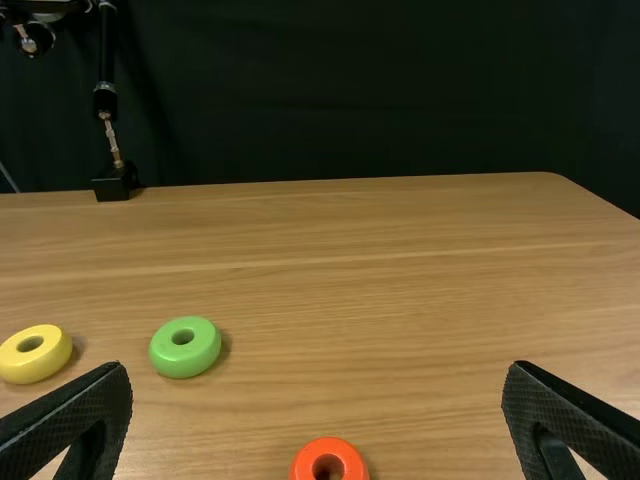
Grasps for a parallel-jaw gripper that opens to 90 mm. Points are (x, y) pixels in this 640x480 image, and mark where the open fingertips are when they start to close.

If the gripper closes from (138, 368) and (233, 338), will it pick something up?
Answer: Yes

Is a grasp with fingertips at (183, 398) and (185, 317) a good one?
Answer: Yes

